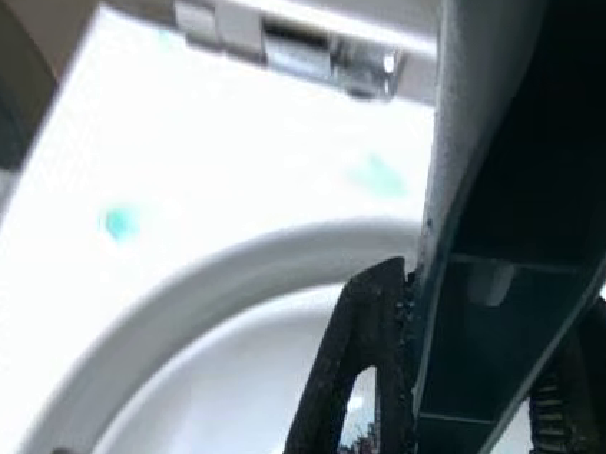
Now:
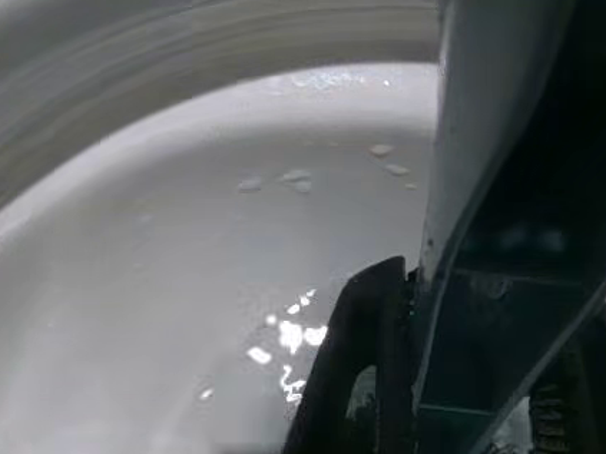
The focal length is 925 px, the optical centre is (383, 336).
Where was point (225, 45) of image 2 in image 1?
[290, 278]
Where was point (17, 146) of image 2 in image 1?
[196, 322]
